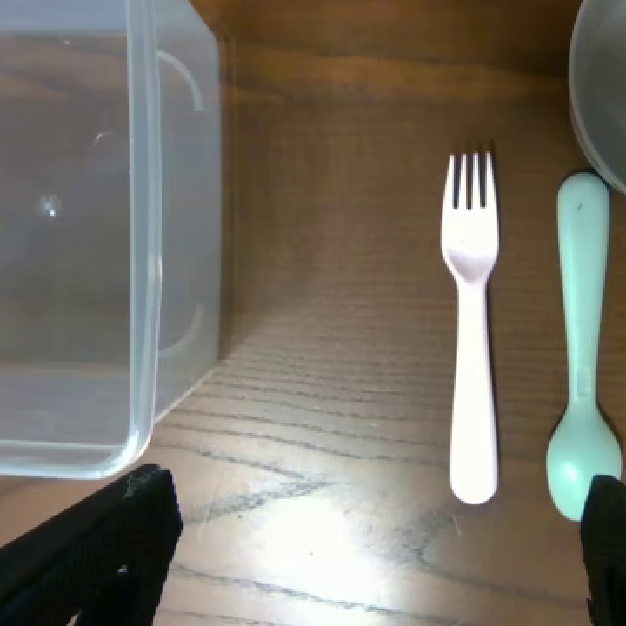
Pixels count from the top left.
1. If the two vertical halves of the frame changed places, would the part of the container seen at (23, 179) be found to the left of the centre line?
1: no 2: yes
1: no
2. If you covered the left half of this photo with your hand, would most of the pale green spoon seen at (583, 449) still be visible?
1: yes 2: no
1: yes
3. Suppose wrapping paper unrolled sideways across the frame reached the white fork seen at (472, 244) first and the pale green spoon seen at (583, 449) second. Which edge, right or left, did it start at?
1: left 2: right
1: left
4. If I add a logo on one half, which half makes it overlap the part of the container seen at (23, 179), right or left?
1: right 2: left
2: left
